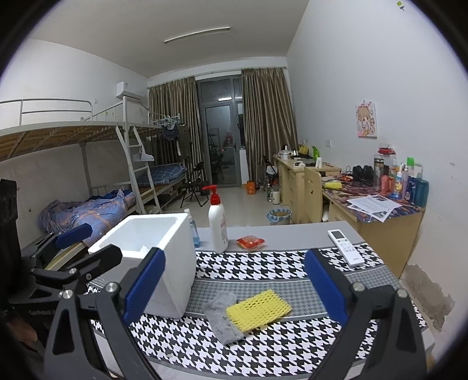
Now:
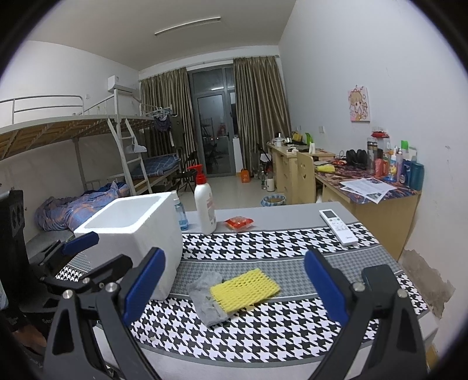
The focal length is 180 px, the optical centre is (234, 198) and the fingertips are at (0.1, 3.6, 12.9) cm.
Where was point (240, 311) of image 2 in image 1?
[254, 330]
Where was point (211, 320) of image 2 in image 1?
[228, 339]
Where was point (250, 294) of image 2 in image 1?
[264, 314]
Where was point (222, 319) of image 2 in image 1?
[238, 338]
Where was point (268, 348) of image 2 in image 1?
[281, 363]
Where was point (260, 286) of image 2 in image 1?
[273, 306]
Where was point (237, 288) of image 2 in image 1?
[252, 309]
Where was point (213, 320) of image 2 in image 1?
[230, 339]
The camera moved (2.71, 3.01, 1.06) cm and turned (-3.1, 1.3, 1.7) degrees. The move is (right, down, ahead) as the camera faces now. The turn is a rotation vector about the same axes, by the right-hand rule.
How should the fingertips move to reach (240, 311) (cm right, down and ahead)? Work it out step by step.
Match in image 1: (254, 330)
Lens distortion: too large to triangulate
Depth ≈ 26.3 cm
Right of the camera ≈ 1.0 cm
Down from the camera ≈ 19.1 cm
Offset = (right, down, depth) - fingertips = (1.0, 19.1, 26.3) - (0.1, 3.6, 12.9) = (0.9, 15.5, 13.4) cm
Between the fingers? no
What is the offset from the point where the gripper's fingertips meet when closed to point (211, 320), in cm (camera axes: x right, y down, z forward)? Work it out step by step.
Match in image 1: (228, 339)
Lens distortion: too large to triangulate
Depth ≈ 23.0 cm
Right of the camera ≈ -3.6 cm
Down from the camera ≈ 18.9 cm
Offset = (right, down, depth) - fingertips = (-3.6, 18.9, 23.0) - (0.1, 3.6, 12.9) = (-3.7, 15.3, 10.1) cm
Between the fingers? no
